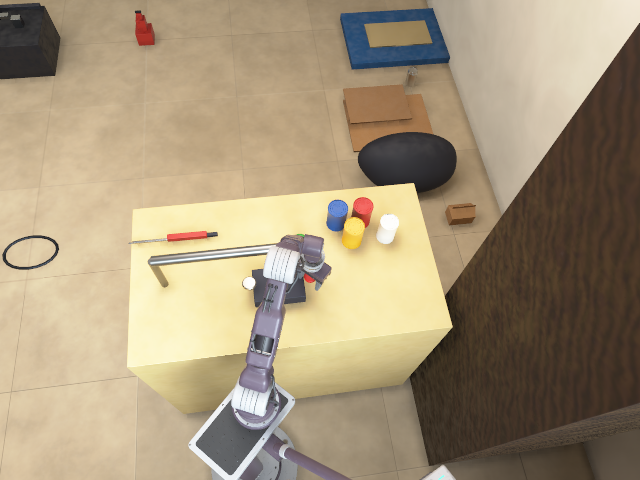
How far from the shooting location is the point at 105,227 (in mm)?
2656

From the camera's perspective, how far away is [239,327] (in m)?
1.560

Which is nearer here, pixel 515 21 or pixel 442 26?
pixel 515 21

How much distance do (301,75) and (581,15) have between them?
1.705 meters

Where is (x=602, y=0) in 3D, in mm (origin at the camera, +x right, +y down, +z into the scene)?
(1032, -875, 1844)

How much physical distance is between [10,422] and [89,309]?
0.569 meters

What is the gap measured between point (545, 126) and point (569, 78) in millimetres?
257

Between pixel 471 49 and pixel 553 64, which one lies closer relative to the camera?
pixel 553 64

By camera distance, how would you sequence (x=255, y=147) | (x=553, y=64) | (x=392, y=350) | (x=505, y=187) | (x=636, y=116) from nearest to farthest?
(x=636, y=116), (x=392, y=350), (x=553, y=64), (x=505, y=187), (x=255, y=147)

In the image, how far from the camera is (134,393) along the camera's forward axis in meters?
2.271

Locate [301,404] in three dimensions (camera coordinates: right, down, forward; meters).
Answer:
(-0.084, 0.743, 2.281)

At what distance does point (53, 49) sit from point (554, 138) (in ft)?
9.655

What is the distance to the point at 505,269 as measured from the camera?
1.282 metres

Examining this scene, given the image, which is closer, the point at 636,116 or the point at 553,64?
the point at 636,116

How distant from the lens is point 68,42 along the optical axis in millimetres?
3272

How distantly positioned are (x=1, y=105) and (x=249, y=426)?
274.8 centimetres

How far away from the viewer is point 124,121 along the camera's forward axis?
9.809ft

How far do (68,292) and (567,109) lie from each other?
2.440 meters

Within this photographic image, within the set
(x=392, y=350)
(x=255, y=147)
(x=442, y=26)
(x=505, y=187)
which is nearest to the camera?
(x=392, y=350)

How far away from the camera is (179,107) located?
120.40 inches

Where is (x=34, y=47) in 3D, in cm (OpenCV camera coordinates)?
(-166.0, -111.9, 293.3)

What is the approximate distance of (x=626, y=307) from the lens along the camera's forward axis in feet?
2.805

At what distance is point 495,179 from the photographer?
9.295 feet
